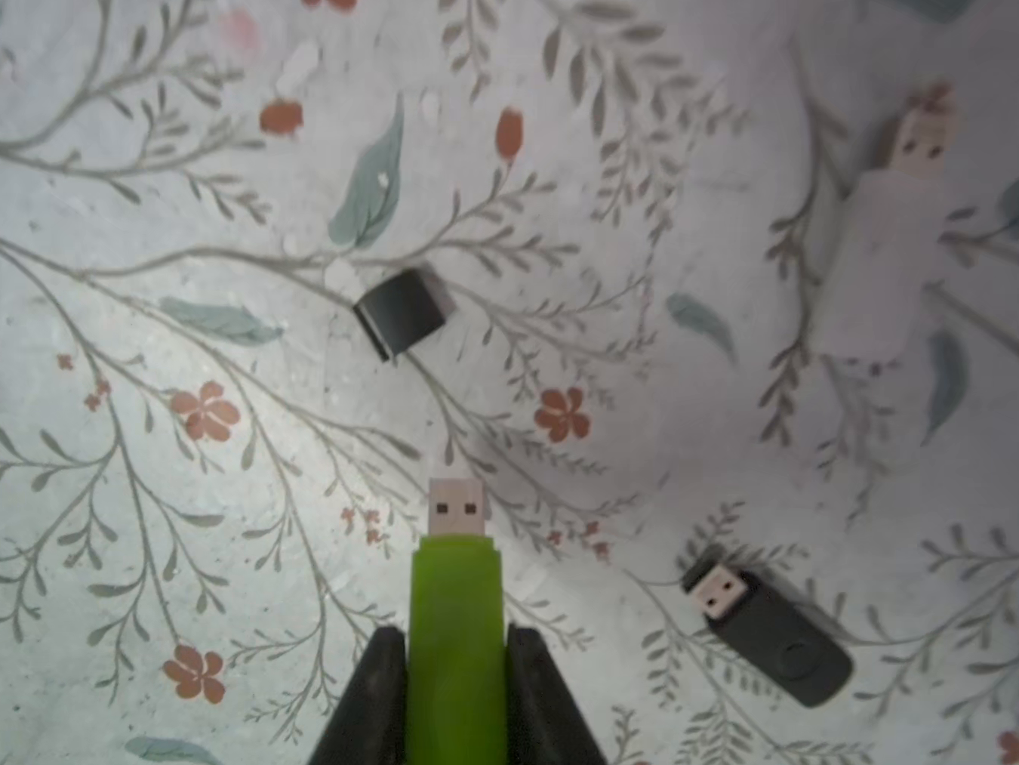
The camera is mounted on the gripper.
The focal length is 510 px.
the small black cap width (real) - 17mm
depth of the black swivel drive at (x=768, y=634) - 136mm
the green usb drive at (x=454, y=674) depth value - 84mm
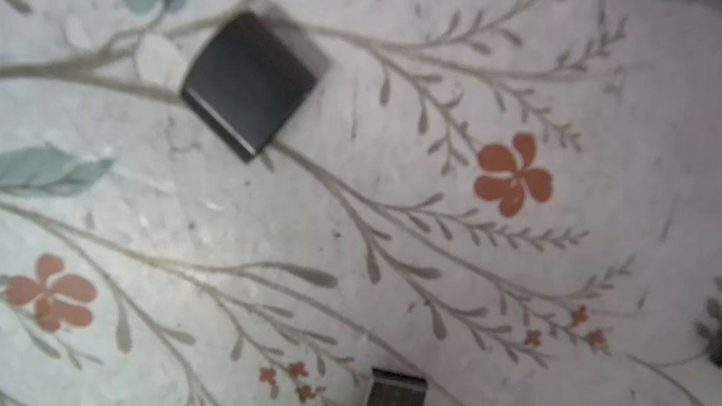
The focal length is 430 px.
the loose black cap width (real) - 17mm
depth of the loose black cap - 65mm
